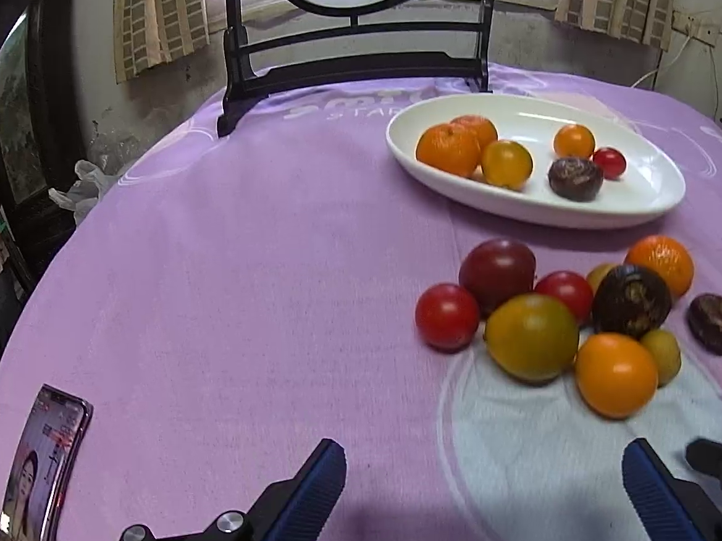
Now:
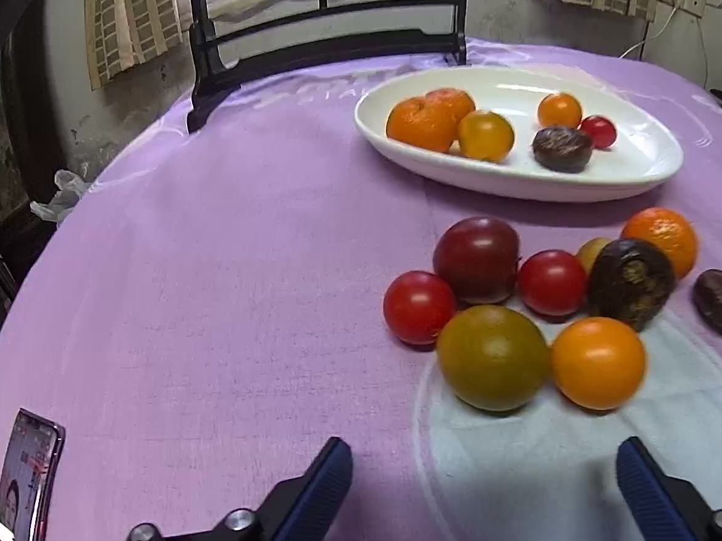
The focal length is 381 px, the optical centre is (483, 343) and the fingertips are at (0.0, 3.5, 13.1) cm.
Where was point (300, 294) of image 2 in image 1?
[336, 297]
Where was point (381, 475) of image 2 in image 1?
[407, 458]
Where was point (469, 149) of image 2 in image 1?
[491, 175]
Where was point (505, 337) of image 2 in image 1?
[522, 343]
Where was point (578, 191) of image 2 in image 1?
[588, 219]
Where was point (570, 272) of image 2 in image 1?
[580, 291]
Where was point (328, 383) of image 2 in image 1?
[361, 378]
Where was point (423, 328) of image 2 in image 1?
[450, 334]
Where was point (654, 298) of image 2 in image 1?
[650, 317]
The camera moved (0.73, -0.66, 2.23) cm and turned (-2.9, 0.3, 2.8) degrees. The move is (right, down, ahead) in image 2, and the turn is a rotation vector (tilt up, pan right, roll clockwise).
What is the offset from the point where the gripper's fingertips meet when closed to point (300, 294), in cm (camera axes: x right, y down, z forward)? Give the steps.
Match in image 1: (336, 297)
Lens distortion: too large to triangulate
Depth ≈ 17.1 cm
Right of the camera ≈ -9.0 cm
Down from the camera ≈ -2.4 cm
Offset = (right, down, depth) - fingertips = (-9.0, -2.4, 17.1) - (0.0, 3.5, 13.1) = (-9.0, -5.9, 4.0) cm
Between the fingers? no
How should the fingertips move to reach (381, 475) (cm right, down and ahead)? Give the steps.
Match in image 1: (407, 458)
Lens distortion: too large to triangulate
Depth ≈ 12.7 cm
Right of the camera ≈ -3.6 cm
Down from the camera ≈ 4.7 cm
Offset = (right, down, depth) - fingertips = (-3.6, 4.7, 12.7) - (0.0, 3.5, 13.1) = (-3.6, 1.2, -0.4) cm
Between the fingers? maybe
